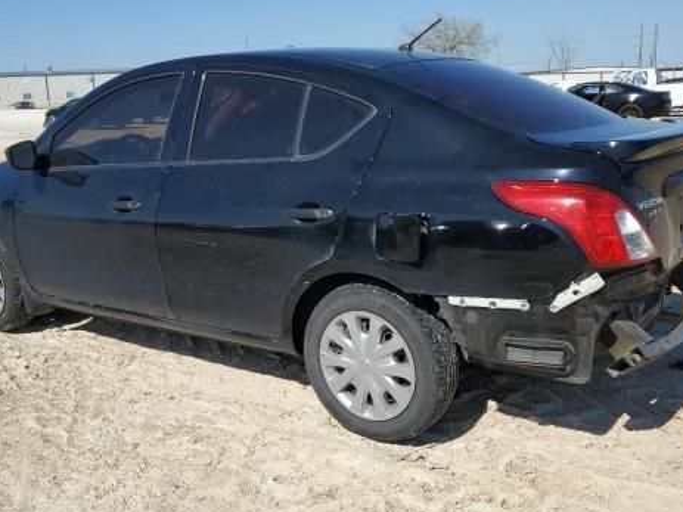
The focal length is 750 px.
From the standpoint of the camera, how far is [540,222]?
9.31 ft

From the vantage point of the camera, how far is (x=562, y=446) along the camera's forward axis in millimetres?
3337

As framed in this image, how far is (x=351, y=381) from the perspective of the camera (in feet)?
11.1

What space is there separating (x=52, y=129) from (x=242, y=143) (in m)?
1.50

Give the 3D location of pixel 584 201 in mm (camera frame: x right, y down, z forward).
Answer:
(900, -202, 2811)

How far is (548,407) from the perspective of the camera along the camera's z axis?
12.1 feet

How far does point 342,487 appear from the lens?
3045 millimetres

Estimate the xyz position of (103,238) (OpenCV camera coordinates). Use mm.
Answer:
(-1290, -96, 4072)

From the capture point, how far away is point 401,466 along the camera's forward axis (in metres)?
3.18

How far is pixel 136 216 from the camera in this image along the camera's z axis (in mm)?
3910

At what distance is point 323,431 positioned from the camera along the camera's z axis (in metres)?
3.52

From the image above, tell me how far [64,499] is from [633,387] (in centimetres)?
278

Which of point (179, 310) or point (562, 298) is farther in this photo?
point (179, 310)

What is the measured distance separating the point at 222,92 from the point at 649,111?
22213mm

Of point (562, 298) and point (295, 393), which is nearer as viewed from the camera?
point (562, 298)

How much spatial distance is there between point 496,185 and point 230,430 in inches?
66.5

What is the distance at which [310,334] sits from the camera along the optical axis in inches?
136

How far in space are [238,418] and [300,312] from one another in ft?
2.05

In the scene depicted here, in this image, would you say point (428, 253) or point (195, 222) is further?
point (195, 222)

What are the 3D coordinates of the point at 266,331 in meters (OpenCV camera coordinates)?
(-0.36, 0.36, 3.62)

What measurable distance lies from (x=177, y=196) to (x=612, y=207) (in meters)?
2.07
